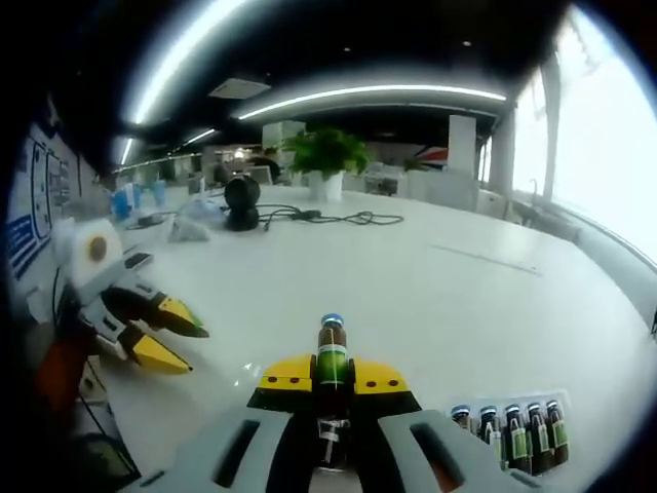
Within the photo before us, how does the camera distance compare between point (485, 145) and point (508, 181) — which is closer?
point (508, 181)

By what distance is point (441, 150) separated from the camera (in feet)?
13.87

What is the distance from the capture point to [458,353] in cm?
17.7

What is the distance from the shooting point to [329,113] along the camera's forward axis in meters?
4.59

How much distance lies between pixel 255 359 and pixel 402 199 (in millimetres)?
1007

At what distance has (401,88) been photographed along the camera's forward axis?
3.13 metres

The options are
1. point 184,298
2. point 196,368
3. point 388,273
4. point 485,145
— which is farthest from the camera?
point 485,145

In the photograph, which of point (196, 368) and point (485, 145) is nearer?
point (196, 368)

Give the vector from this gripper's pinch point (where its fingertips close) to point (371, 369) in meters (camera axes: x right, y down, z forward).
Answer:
(0.003, -0.002, -0.039)

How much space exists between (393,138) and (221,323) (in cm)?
525.7

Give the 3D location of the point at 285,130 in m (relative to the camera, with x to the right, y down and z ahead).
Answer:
(-1.322, -2.998, 4.669)

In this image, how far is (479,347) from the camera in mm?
180

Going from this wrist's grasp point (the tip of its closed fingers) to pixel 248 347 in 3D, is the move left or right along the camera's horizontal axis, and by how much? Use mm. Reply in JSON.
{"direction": "left", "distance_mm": 99}

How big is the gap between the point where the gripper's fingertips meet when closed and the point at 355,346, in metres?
0.08

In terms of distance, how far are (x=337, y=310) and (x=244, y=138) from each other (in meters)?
6.01

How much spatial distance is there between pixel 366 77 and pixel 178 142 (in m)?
4.99

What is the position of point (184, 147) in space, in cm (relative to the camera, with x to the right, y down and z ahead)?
(-418.7, -282.2, 424.0)

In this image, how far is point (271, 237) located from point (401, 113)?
5196 millimetres

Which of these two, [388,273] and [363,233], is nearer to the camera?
[388,273]

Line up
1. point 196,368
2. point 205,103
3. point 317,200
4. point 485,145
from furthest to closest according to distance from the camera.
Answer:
1. point 485,145
2. point 205,103
3. point 317,200
4. point 196,368

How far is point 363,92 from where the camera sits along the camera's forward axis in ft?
11.79

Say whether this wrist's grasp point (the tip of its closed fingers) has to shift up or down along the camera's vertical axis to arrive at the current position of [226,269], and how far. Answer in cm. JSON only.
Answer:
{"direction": "up", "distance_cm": 2.6}

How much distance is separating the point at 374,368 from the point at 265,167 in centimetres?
333.8

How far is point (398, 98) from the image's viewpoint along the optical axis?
11.876 feet

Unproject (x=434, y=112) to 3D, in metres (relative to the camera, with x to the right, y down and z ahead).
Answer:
(2.213, -3.229, 3.909)

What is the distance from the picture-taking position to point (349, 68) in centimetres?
272.8

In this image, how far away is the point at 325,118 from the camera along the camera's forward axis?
4.66 metres
